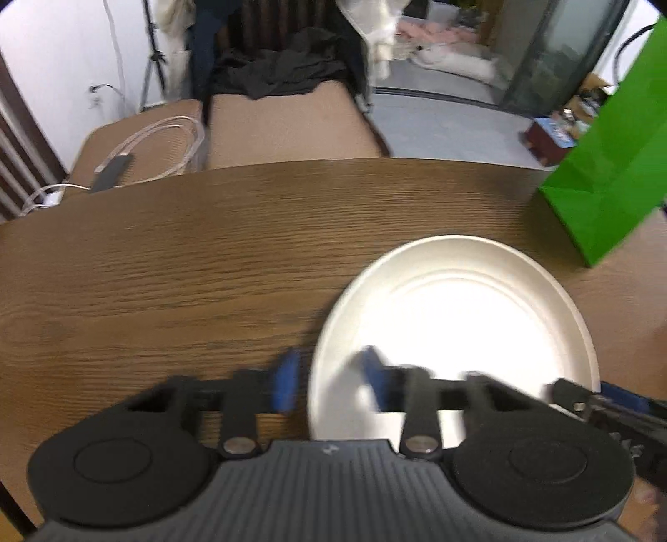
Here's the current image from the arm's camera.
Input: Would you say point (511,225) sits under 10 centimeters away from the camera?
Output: no
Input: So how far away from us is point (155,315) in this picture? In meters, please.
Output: Depth: 0.173 meters.
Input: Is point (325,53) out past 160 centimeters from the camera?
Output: no
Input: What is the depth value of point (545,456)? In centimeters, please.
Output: Roughly 4.7 centimeters from the viewpoint.
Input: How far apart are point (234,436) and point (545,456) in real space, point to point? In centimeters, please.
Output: About 7.0 centimeters apart.
